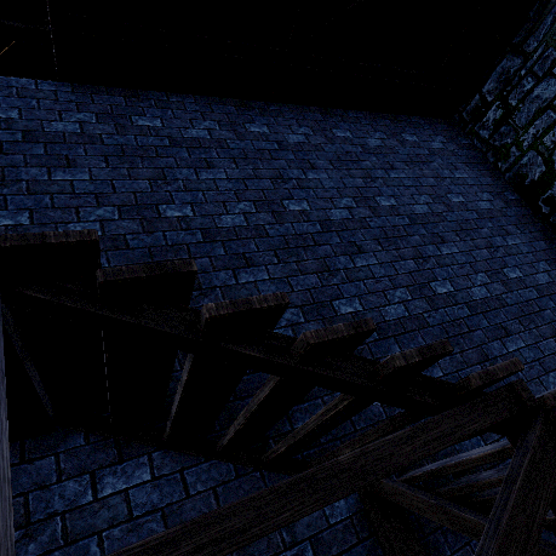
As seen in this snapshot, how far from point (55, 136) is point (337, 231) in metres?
3.33

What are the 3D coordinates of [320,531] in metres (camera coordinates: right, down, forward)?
(0.32, 1.90, 2.84)

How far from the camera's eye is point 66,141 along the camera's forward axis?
4.33m

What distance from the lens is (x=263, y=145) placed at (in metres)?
5.41

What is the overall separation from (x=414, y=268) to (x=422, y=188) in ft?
5.95

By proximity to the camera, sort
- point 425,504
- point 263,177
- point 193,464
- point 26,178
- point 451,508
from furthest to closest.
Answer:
point 263,177 → point 26,178 → point 193,464 → point 425,504 → point 451,508

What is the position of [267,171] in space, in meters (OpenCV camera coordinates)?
(-0.13, -1.39, 5.11)

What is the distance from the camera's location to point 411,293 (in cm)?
463

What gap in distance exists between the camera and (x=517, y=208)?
670 cm

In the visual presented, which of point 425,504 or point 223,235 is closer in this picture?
point 425,504

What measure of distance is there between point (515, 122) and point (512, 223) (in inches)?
79.6

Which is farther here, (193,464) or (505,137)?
(505,137)

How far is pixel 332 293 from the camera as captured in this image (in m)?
4.24

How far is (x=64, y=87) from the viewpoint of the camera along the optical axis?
482 centimetres

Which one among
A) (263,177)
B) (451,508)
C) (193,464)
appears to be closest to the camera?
(451,508)

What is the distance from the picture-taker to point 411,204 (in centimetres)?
574

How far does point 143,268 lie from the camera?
1.43 m

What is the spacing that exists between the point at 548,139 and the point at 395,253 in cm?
399

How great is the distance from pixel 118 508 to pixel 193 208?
9.48 ft

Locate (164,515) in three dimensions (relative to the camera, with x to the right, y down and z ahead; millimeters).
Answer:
(-769, 1614, 2614)

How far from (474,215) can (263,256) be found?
3868 mm

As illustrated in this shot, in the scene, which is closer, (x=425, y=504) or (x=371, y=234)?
(x=425, y=504)

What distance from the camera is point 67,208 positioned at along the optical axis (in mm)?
3821
